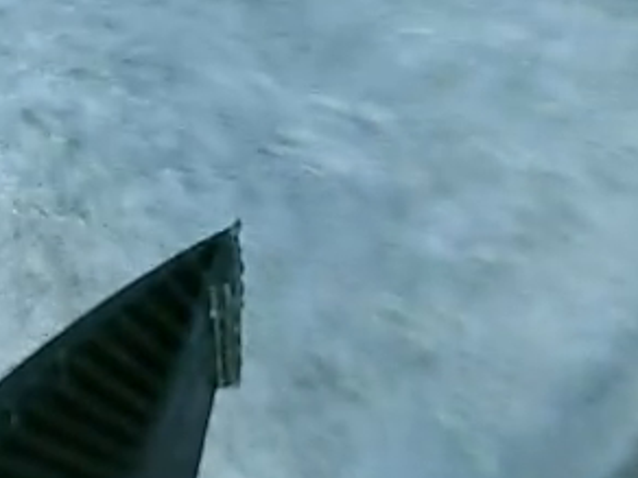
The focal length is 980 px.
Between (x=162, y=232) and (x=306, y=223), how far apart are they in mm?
26

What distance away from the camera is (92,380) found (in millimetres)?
105

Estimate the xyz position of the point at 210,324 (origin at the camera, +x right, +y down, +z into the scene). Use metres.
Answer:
(-0.013, 0.010, 0.123)

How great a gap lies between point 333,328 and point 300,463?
0.030 metres

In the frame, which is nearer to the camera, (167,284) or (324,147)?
(167,284)

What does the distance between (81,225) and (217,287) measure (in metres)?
0.065

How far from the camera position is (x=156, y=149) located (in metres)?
0.173

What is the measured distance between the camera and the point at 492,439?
191 millimetres

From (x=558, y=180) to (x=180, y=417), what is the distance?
8.7 centimetres

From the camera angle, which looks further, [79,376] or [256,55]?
[256,55]

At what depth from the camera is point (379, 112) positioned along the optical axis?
168mm

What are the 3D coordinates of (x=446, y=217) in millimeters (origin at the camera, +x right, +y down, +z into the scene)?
(22, -4, 174)

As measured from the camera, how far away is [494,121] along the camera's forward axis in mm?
167

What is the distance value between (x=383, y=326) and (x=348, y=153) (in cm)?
3.4

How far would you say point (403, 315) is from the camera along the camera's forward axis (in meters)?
0.182

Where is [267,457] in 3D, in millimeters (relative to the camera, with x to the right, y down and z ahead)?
(-10, 42, 196)

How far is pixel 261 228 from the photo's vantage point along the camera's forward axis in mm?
177

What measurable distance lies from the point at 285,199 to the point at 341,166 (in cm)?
1.2

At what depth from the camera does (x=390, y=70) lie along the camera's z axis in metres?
0.165

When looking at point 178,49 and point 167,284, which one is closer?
point 167,284

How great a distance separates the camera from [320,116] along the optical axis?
0.169 metres
